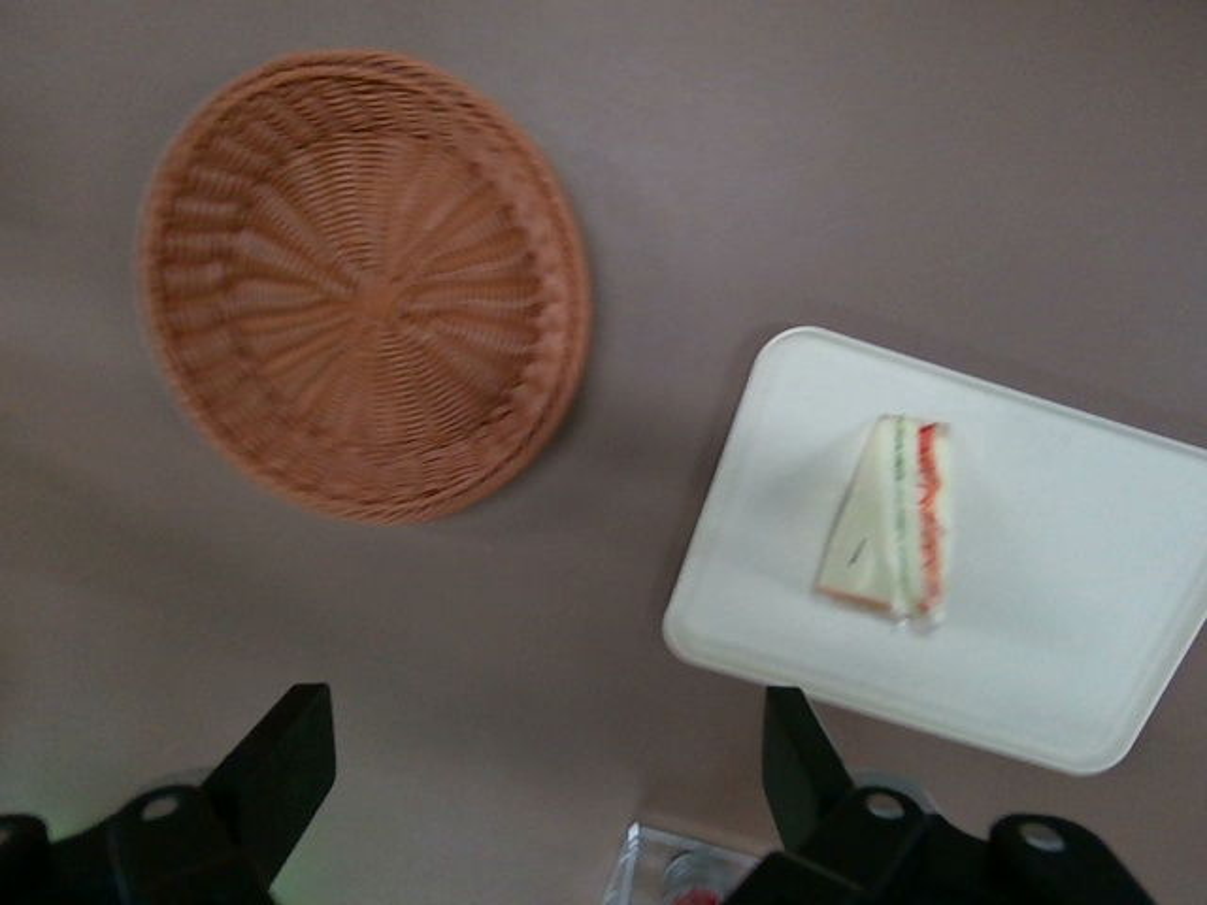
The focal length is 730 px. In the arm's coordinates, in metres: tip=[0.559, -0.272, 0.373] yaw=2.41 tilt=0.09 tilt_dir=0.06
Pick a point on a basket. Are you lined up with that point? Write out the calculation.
Basket: at (357, 285)
Spot straight below the gripper: (620, 417)
Gap right in the picture: about -0.179 m
Gap up in the picture: about 0.095 m
Picture right, in the arm's axes = (cos(yaw), sin(yaw)) = (cos(2.41), sin(2.41)) = (-0.744, 0.668)
Picture up, in the arm's axes = (-sin(yaw), cos(yaw)) = (-0.668, -0.744)
Move = gap right * picture right + gap up * picture up = -0.179 * (-0.744, 0.668) + 0.095 * (-0.668, -0.744) = (0.070, -0.190) m
Target = tip + move = (0.559, -0.272) + (0.070, -0.190) = (0.629, -0.462) m
Length of the move = sqrt(0.070^2 + (-0.190)^2) = 0.202 m
Lined up (within 0.02 m)? 0.202 >= 0.02, so no
